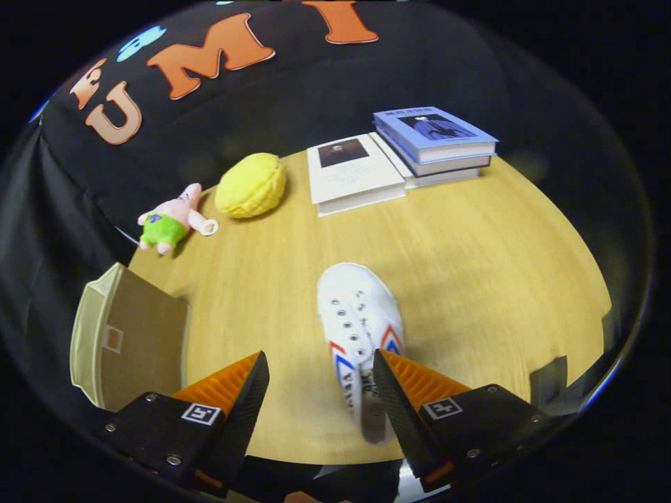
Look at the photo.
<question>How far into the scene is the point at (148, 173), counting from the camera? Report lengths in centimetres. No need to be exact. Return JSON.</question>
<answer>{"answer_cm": 63}</answer>
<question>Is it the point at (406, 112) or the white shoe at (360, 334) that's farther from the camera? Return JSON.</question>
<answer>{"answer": "point at (406, 112)"}</answer>
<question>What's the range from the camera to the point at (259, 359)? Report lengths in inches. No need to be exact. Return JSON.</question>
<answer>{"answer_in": 5}</answer>
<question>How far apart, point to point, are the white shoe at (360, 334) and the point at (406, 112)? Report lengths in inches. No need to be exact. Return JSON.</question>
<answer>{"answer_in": 22}</answer>
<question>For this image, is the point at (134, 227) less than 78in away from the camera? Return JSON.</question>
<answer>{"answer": true}</answer>
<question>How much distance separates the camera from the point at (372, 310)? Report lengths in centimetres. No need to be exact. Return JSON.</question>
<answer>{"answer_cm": 22}</answer>
